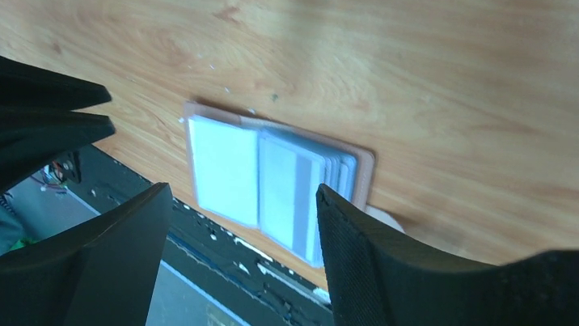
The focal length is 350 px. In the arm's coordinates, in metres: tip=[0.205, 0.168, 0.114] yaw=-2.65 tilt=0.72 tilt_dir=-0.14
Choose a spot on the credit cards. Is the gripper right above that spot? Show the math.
Credit cards: pixel (302, 187)
Spot straight below the gripper: (337, 117)
Gap right in the image ≈ -0.012 m
Gap up in the image ≈ -0.050 m
Image right, in the arm's axes = (cos(yaw), sin(yaw)) = (cos(-2.65), sin(-2.65)) = (-0.882, -0.472)
Image up, in the arm's axes = (-sin(yaw), cos(yaw)) = (0.472, -0.882)
Move = gap right × image right + gap up × image up = -0.012 × (-0.882, -0.472) + (-0.050) × (0.472, -0.882) = (-0.013, 0.050) m
Target = tip + move = (0.205, 0.168) + (-0.013, 0.050) = (0.192, 0.218) m
Distance to move = √((-0.013)² + 0.050²) = 0.052 m
Lined up (within 0.02 m)? 0.052 ≥ 0.02, so no
